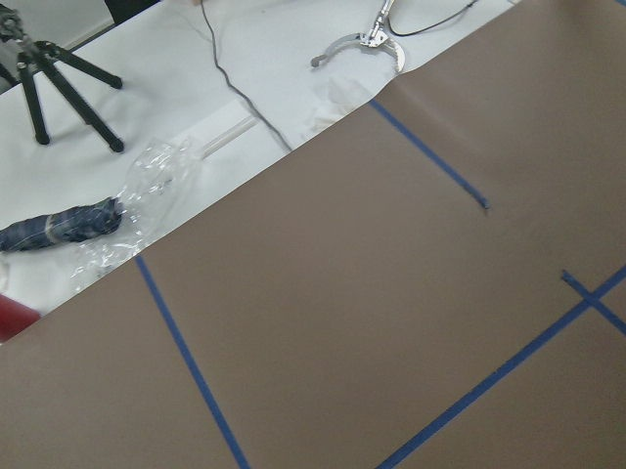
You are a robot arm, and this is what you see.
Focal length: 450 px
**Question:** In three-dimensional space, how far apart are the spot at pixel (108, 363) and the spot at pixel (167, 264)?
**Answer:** 14.2cm

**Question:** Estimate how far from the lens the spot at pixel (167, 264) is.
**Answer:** 60.8cm

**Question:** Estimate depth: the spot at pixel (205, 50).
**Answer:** 97.0cm

